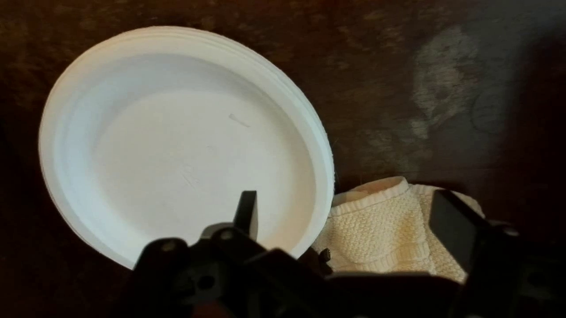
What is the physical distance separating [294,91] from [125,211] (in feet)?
0.754

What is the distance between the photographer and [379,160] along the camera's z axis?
30.1 centimetres

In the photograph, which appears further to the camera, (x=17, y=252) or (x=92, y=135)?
(x=17, y=252)

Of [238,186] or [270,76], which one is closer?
[270,76]

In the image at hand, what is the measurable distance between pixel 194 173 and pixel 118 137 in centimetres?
7.7

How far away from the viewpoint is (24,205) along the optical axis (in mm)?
355

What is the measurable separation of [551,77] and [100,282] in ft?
1.726

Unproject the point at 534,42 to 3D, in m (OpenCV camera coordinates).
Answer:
(0.187, -0.088, 0.243)

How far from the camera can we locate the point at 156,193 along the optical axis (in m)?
0.330

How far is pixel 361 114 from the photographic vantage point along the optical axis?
0.281 metres

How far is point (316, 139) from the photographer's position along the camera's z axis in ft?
0.823

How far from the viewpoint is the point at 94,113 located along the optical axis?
0.283 metres

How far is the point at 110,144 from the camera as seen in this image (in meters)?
0.308

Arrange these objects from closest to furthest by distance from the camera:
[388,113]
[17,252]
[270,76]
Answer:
[270,76] → [388,113] → [17,252]

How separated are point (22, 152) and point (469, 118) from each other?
0.427 m

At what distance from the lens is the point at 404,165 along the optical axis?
0.301 m

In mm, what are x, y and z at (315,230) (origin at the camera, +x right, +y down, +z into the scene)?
(29, 64, 298)

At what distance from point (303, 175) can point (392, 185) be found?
85 millimetres

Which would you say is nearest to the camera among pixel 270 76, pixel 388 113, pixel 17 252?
pixel 270 76

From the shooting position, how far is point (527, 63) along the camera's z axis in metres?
0.250

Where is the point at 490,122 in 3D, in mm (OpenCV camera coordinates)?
(174, -32, 275)

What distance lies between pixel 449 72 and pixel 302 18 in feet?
0.407
